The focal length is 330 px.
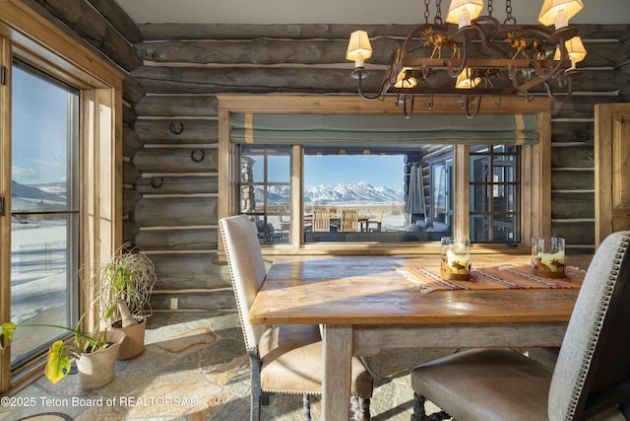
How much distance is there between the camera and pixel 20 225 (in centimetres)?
217

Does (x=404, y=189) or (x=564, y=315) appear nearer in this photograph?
(x=564, y=315)

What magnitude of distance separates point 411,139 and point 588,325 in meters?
2.62

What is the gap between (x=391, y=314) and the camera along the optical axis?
1.21 metres

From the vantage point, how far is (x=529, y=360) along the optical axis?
1.40 meters

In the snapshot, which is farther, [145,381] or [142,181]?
[142,181]

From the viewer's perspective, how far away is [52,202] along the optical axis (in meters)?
2.50

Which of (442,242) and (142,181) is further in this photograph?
(142,181)

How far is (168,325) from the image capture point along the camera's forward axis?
9.87 feet

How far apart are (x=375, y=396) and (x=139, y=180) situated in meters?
2.88

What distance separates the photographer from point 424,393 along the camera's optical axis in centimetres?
130

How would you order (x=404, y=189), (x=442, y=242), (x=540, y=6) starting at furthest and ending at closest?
(x=404, y=189) > (x=540, y=6) > (x=442, y=242)

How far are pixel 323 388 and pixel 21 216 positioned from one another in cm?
227

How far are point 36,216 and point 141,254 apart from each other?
94cm

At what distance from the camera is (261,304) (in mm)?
1321

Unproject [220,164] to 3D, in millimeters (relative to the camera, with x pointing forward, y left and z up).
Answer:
(3246, 936, 456)

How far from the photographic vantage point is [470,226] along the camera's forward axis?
3.46m

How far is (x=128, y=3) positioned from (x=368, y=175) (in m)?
8.21

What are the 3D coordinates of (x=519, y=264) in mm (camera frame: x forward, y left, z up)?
(2033, -1260, -334)

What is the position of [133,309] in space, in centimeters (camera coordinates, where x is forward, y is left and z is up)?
(267, 147, -80)

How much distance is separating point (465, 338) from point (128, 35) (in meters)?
3.60

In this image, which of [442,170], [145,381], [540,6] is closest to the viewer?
[145,381]

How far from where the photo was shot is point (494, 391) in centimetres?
116
